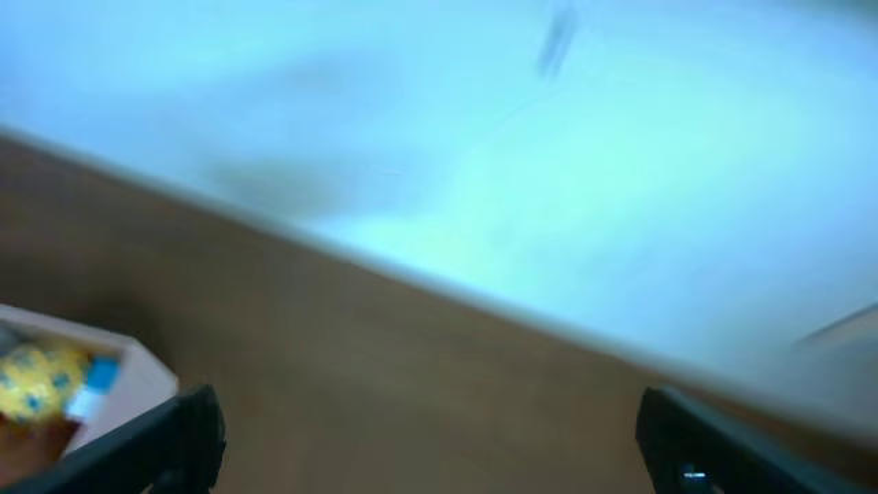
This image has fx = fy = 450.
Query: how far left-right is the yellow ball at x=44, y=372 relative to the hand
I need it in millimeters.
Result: To line the gripper up with the yellow ball at x=44, y=372, it needs to move 339 millimeters left.
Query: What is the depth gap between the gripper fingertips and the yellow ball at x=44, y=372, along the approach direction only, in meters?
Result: The approach-axis offset between the TCP and the yellow ball at x=44, y=372 is 0.227 meters.
